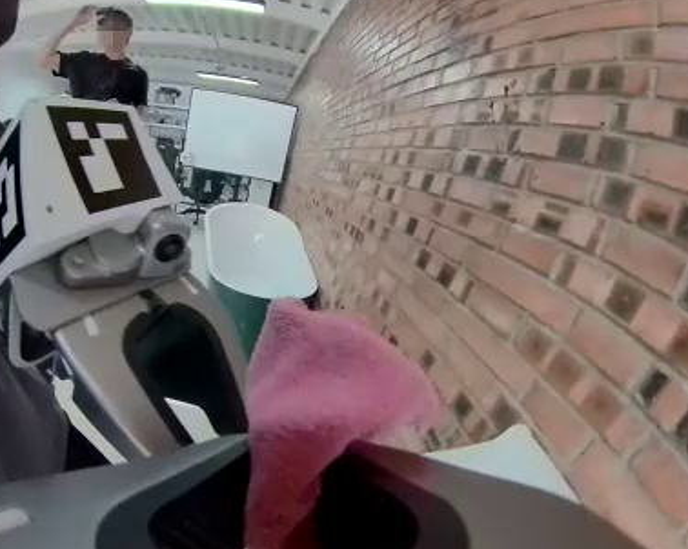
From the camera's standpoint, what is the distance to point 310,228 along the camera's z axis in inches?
69.40

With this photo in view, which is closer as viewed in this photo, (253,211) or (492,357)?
(492,357)

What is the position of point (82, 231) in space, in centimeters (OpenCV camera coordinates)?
(-9.6, -1.9, 7.4)

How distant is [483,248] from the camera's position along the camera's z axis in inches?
20.87

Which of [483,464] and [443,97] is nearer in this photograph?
[483,464]

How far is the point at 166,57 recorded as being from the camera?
3481 millimetres

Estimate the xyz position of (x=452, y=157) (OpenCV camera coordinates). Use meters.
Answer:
(0.265, -0.281, 0.644)

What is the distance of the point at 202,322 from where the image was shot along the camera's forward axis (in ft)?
0.48

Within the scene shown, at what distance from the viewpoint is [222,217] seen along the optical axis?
1845 millimetres

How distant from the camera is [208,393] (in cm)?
14.3

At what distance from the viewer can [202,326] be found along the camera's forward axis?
0.14m

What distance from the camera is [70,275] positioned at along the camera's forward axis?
0.08m

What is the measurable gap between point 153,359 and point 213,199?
12.562 feet

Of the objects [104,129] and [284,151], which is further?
[284,151]

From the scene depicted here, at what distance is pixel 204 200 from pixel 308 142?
6.460ft

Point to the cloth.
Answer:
(306, 408)

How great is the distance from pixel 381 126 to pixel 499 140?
612 mm

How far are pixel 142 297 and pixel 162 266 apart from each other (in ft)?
0.06
